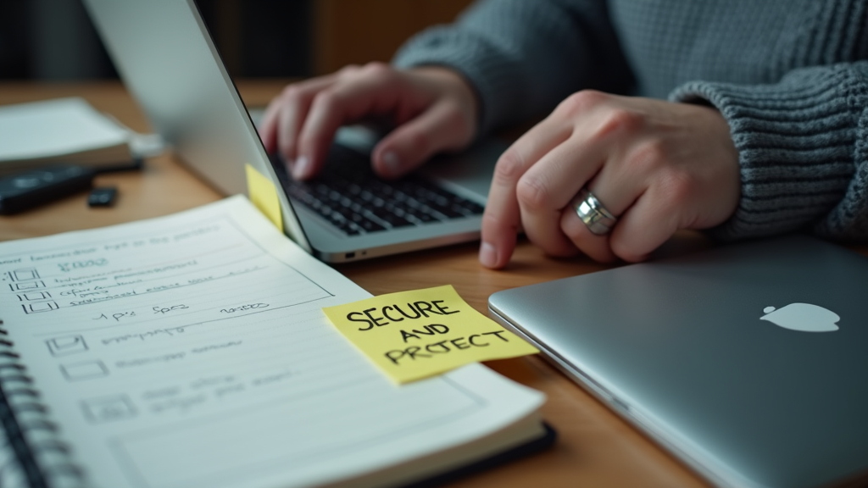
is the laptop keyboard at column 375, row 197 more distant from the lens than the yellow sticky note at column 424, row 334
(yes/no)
yes
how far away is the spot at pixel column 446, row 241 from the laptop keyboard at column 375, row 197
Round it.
That's roughly 8 centimeters.
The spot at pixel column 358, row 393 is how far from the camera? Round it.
It's roughly 43 centimeters from the lens.
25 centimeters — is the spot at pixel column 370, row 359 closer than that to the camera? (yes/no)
no
